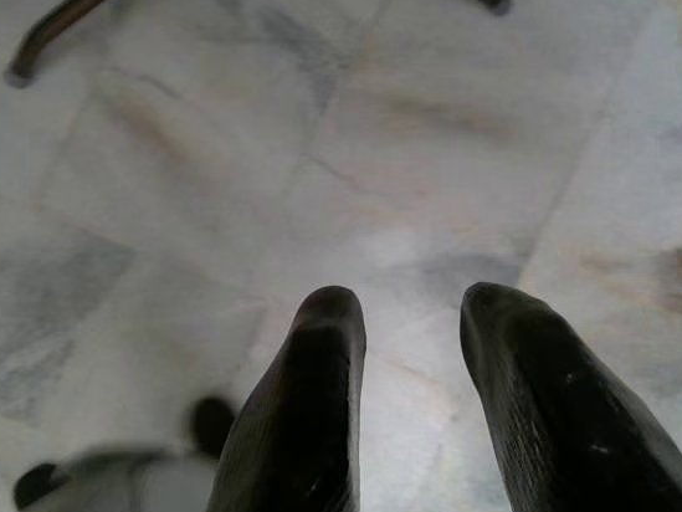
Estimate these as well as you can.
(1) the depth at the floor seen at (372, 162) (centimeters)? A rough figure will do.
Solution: About 67 cm
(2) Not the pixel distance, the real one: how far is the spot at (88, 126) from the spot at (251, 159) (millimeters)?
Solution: About 218 mm
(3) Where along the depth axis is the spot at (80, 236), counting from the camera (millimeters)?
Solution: About 657 mm
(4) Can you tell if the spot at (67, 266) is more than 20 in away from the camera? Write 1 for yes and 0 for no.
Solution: 1
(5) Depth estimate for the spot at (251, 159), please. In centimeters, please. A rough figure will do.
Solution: About 67 cm
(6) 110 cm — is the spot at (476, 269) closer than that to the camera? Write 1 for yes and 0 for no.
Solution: 1
